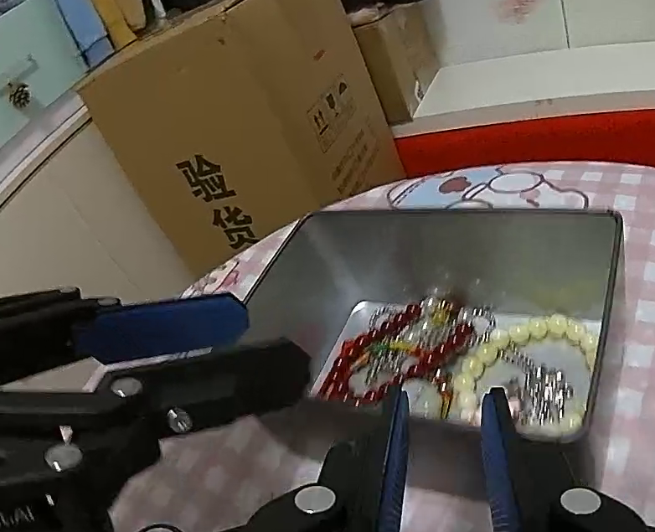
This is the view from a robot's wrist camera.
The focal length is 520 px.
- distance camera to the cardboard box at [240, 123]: 31.9 in.
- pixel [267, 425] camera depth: 8.3 in.
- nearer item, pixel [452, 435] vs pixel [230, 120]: Pixel [452, 435].
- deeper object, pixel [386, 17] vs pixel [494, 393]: Pixel [386, 17].
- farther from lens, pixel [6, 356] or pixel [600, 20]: Pixel [600, 20].
